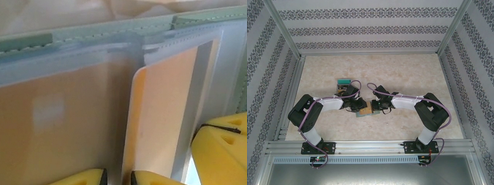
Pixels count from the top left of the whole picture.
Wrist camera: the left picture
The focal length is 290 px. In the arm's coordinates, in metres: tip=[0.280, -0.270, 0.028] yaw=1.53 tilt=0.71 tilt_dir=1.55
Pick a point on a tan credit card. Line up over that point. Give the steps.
Tan credit card: pixel (170, 83)
Spot straight below the gripper: (112, 177)
Offset right in the picture ≈ 0.026 m
Offset up in the picture ≈ 0.027 m
Picture right, in the arm's axes = (cos(yaw), sin(yaw)) = (cos(1.53), sin(1.53)) = (0.041, 0.999)
Picture up, in the arm's axes = (-sin(yaw), cos(yaw)) = (-0.999, 0.041)
Move = offset right * picture right + offset up * picture up = 0.026 * (0.041, 0.999) + 0.027 * (-0.999, 0.041) = (-0.026, 0.027) m
Goal = tip + move = (0.280, -0.270) + (-0.026, 0.027) = (0.254, -0.243) m
Distance to move = sqrt((-0.026)^2 + 0.027^2) = 0.037 m
Already lined up (within 0.02 m)? 0.037 >= 0.02, so no
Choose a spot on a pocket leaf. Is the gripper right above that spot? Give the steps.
Pocket leaf: pixel (162, 112)
Spot straight below the gripper: (112, 177)
Offset right in the picture ≈ 0.023 m
Offset up in the picture ≈ 0.016 m
Picture right, in the arm's axes = (cos(yaw), sin(yaw)) = (cos(1.53), sin(1.53)) = (0.041, 0.999)
Picture up, in the arm's axes = (-sin(yaw), cos(yaw)) = (-0.999, 0.041)
Move = offset right * picture right + offset up * picture up = 0.023 * (0.041, 0.999) + 0.016 * (-0.999, 0.041) = (-0.015, 0.024) m
Goal = tip + move = (0.280, -0.270) + (-0.015, 0.024) = (0.265, -0.246) m
Distance to move = sqrt((-0.015)^2 + 0.024^2) = 0.028 m
Lined up (within 0.02 m)? 0.028 >= 0.02, so no
